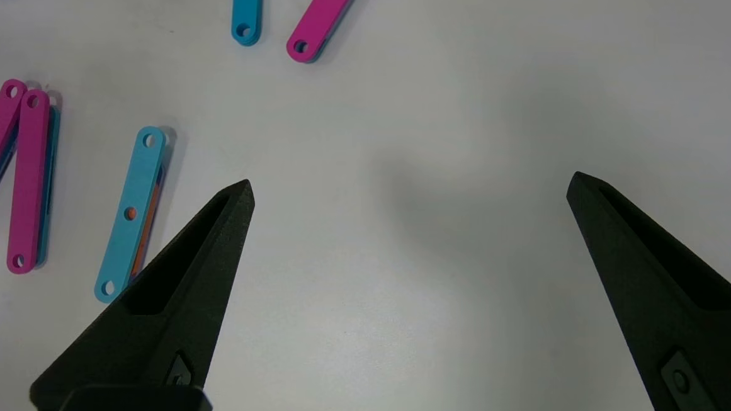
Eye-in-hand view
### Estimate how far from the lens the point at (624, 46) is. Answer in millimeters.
242 millimeters.

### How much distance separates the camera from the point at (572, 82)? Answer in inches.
9.6 inches.

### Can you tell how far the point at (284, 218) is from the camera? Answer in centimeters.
26.7 centimeters.

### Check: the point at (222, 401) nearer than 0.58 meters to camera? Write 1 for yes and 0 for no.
1

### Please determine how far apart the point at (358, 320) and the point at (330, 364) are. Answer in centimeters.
3.2 centimeters.

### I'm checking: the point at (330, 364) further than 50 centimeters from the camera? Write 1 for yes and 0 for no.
0

